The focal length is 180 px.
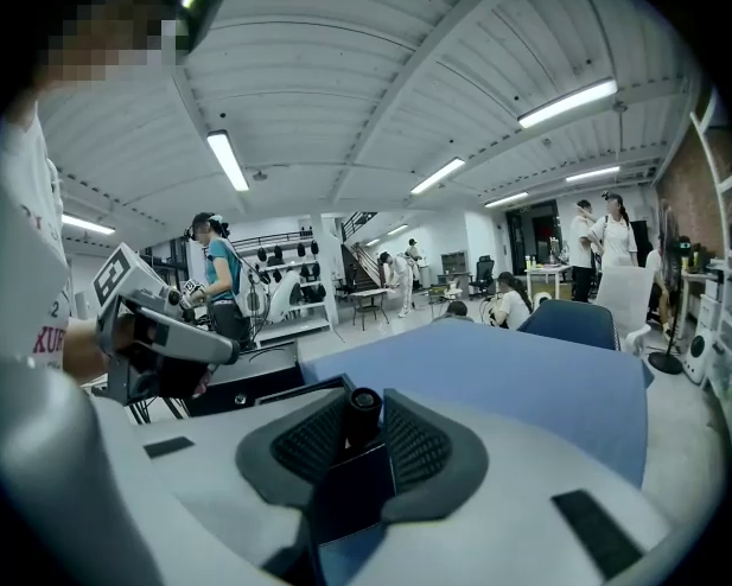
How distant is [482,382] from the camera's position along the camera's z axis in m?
0.28

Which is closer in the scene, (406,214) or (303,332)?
(303,332)

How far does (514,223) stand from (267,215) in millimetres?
6567

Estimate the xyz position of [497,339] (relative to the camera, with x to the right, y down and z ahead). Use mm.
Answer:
(358, 126, 411)

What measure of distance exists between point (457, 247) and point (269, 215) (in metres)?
4.42

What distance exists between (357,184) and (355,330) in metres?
2.76

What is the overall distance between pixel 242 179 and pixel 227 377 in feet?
8.25

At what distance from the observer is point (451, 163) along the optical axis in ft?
6.79

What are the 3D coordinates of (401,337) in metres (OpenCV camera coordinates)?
(0.109, 0.137, 0.533)

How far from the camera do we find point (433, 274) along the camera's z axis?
4.58 meters

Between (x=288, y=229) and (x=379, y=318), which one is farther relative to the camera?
(x=288, y=229)

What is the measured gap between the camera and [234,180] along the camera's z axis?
171.4cm

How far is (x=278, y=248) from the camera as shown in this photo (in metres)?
2.86

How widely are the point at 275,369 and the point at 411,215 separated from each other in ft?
15.79

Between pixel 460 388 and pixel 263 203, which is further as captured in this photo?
pixel 263 203

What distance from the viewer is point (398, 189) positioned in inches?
139.09

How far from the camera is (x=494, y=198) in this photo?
12.727ft

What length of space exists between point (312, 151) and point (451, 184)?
287.5 cm

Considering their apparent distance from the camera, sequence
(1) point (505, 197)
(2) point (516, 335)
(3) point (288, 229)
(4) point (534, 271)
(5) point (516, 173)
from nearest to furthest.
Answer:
1. (2) point (516, 335)
2. (4) point (534, 271)
3. (5) point (516, 173)
4. (1) point (505, 197)
5. (3) point (288, 229)

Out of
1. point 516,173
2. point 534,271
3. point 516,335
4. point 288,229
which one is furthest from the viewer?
point 288,229

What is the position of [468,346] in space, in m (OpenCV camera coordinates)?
(0.265, 0.140, 0.415)

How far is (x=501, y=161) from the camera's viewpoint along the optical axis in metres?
2.46

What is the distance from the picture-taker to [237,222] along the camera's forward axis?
305.9 cm
